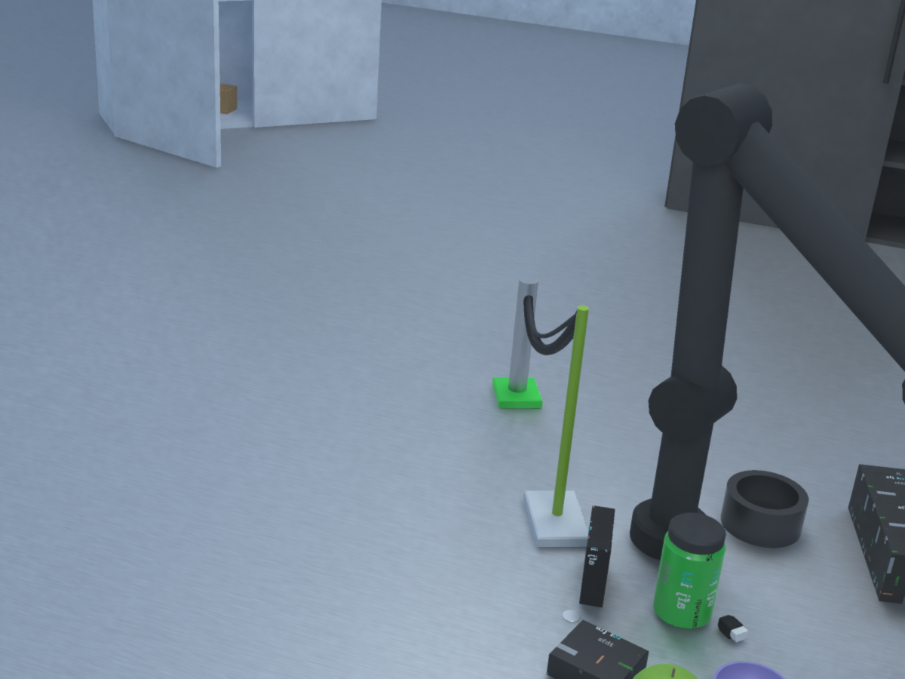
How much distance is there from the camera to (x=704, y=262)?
51.21 inches

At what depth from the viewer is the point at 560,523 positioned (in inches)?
57.99

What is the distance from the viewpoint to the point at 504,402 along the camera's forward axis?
1.74 meters

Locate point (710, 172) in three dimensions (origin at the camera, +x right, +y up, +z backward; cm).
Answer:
(26.5, 17.2, -126.3)

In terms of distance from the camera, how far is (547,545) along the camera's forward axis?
1.45m

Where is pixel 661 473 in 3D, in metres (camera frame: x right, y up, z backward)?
(0.243, -0.156, -1.425)

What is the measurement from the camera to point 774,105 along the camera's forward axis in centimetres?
239.8

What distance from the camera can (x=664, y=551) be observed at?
1319 mm

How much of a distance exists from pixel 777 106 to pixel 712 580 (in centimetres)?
135.1

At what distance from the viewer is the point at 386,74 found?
3.40 metres

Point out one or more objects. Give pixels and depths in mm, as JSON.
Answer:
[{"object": "box", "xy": [597, 556], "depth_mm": 1330}]

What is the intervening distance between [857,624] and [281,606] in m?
0.64

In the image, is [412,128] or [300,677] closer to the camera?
[300,677]

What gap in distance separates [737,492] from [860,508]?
159 mm

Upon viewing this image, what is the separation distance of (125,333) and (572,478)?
0.74 metres

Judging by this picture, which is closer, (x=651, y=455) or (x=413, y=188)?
(x=651, y=455)

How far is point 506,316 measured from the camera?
2028mm

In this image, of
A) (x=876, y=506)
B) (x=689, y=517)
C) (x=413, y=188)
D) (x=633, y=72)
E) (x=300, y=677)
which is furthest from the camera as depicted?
(x=633, y=72)
